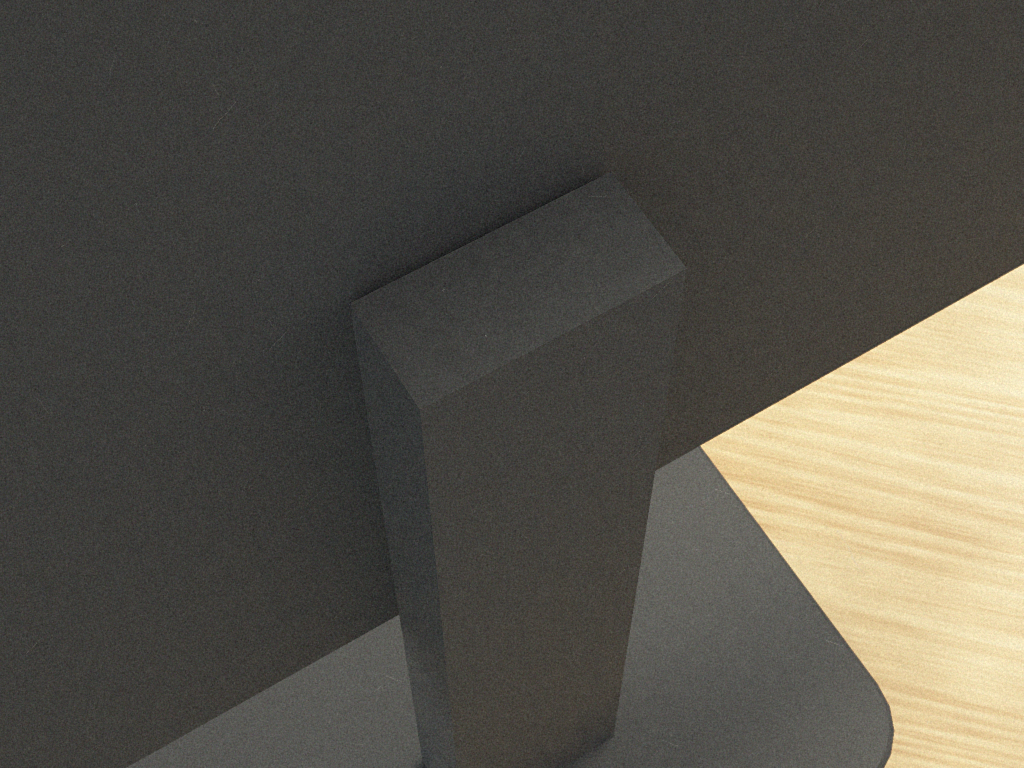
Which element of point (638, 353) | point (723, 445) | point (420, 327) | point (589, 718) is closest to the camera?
point (420, 327)

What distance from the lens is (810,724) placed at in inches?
21.51

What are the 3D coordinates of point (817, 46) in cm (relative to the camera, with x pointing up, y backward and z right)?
(6.4, -32.8, 5.8)

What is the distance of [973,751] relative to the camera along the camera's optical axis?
55.2 centimetres

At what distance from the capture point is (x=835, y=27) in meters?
0.326

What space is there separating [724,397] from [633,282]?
142 mm

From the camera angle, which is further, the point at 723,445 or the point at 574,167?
the point at 723,445

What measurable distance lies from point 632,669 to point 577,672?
0.300 feet

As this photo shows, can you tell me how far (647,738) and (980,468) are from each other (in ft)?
0.514

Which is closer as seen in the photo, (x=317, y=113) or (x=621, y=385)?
(x=317, y=113)

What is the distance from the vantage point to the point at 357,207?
0.286 metres

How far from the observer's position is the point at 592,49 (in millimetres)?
288

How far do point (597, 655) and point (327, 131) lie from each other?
9.23 inches

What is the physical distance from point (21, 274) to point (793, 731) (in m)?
0.357

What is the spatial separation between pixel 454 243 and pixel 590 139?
0.031 metres

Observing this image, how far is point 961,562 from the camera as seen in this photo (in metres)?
0.584

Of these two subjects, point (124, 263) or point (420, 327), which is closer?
point (124, 263)

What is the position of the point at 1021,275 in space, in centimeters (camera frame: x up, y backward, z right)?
(4.0, -64.0, 18.9)

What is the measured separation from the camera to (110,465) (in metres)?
0.307

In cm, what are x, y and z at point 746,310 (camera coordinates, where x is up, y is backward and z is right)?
(1.7, -40.8, 5.5)

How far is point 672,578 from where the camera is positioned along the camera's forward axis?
22.47 inches

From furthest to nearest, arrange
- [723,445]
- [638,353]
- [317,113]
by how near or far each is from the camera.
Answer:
[723,445]
[638,353]
[317,113]

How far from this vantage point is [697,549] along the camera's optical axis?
22.67 inches
